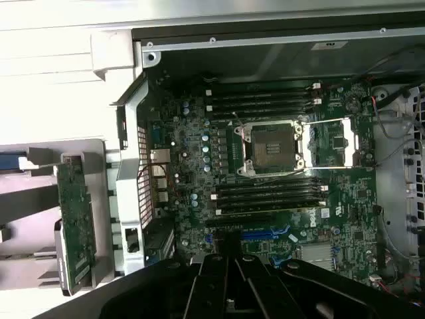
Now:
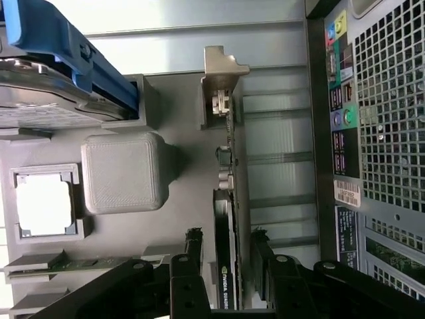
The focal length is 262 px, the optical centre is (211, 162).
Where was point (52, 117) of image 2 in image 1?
out of view
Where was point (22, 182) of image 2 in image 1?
out of view
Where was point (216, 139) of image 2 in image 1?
[85, 180]
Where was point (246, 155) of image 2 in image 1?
[105, 190]
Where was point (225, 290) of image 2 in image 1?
[61, 271]
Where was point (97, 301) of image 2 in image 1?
on the gripper
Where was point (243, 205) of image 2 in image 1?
[105, 221]
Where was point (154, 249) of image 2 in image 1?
[44, 248]
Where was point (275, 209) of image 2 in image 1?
hidden
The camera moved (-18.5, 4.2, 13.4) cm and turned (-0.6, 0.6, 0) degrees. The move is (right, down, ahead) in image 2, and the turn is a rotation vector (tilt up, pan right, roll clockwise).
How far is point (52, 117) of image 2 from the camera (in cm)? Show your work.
In image 1: out of view, so can't triangulate
Estimated depth ≈ 15.8 cm
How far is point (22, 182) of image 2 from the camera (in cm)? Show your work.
In image 1: out of view, so can't triangulate
Estimated depth ≈ 21.3 cm
